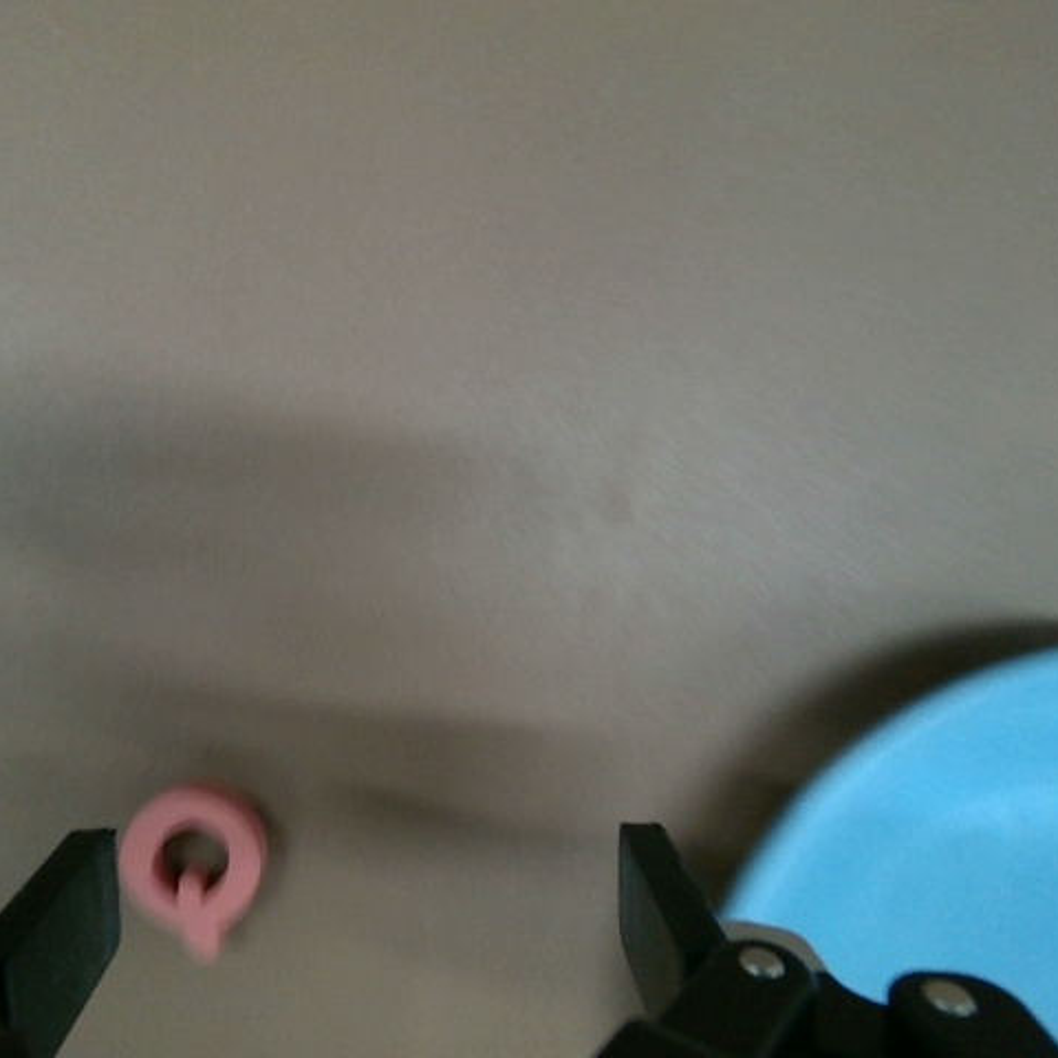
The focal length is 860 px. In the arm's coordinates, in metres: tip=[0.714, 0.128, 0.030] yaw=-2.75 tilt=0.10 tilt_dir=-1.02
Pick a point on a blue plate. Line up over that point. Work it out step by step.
Blue plate: pixel (968, 838)
Where the gripper would land: (378, 784)
Gap right in the image ≈ 0.135 m
Gap up in the image ≈ -0.013 m
Image right, in the arm's axes = (cos(yaw), sin(yaw)) = (cos(-2.75), sin(-2.75)) = (-0.924, -0.382)
Image up, in the arm's axes = (-sin(yaw), cos(yaw)) = (0.382, -0.924)
Move = gap right × image right + gap up × image up = 0.135 × (-0.924, -0.382) + (-0.013) × (0.382, -0.924) = (-0.130, -0.040) m
New position = tip + move = (0.714, 0.128) + (-0.130, -0.040) = (0.584, 0.088) m
Distance to move = √((-0.130)² + (-0.040)²) = 0.136 m
Lined up before the move (within 0.02 m)? 0.136 ≥ 0.02, so no
